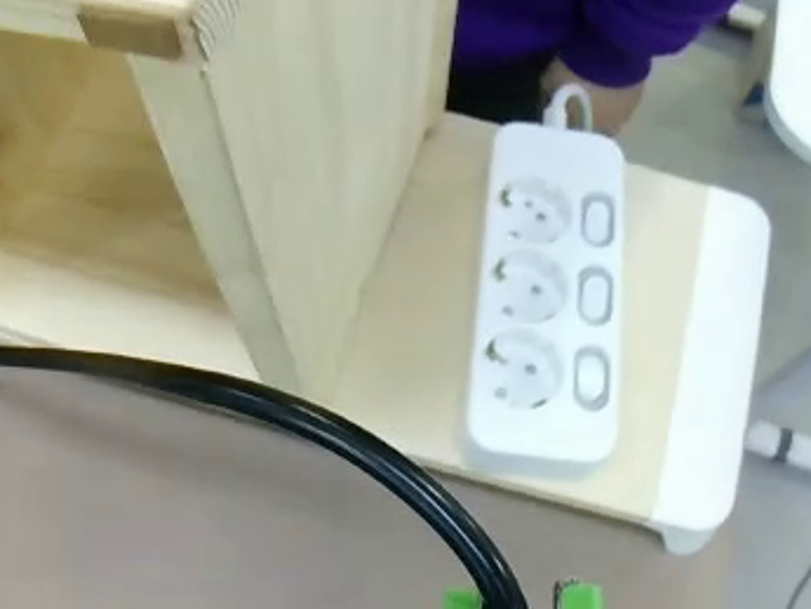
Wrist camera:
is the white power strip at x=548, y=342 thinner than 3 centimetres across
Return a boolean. false
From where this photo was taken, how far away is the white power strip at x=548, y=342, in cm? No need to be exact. 39 centimetres
